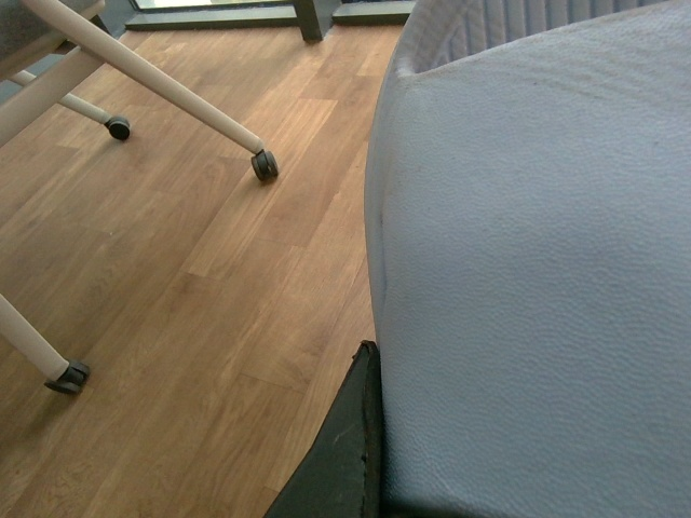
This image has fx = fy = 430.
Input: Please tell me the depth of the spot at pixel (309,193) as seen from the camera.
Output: approximately 81.4 centimeters
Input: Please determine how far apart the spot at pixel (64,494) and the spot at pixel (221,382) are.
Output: approximately 24.9 centimeters
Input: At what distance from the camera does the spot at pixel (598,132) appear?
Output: approximately 6.4 centimeters
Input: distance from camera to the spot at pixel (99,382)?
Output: approximately 67.2 centimeters
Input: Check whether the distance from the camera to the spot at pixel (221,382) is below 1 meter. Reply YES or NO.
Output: YES
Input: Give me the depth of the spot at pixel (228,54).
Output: approximately 124.2 centimeters
